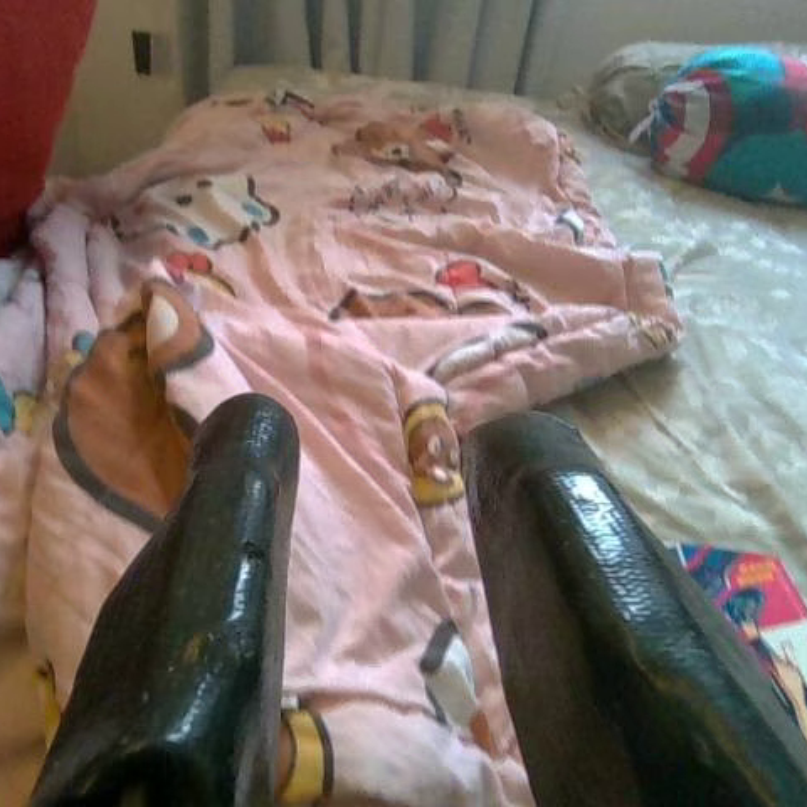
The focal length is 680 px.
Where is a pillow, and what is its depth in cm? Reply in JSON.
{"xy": [752, 121], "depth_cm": 92.7}
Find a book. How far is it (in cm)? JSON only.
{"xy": [752, 589], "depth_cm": 42.7}
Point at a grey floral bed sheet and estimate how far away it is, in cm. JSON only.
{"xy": [733, 437], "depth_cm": 55.8}
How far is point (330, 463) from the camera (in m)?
0.395
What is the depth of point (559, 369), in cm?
52.4
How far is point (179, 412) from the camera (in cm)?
34.2
